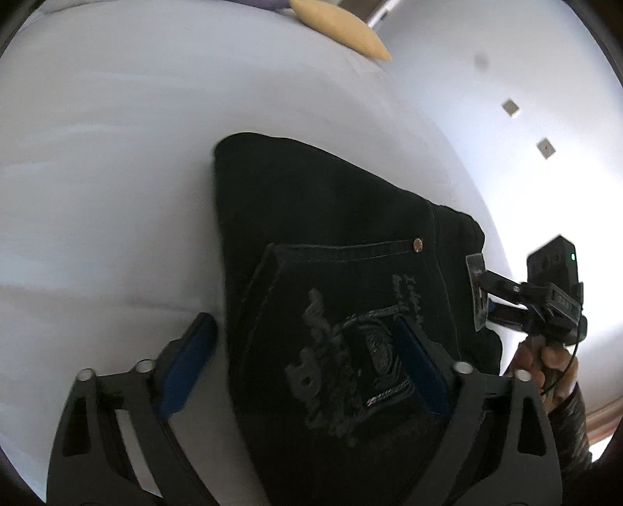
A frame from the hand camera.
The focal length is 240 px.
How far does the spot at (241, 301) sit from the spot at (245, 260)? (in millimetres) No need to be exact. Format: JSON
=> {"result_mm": 22}
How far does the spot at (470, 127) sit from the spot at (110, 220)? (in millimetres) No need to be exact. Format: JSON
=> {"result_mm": 1759}
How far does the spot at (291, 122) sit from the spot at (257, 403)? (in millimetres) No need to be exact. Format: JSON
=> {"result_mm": 268}
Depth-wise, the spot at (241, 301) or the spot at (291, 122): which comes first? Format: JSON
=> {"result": "spot at (241, 301)"}
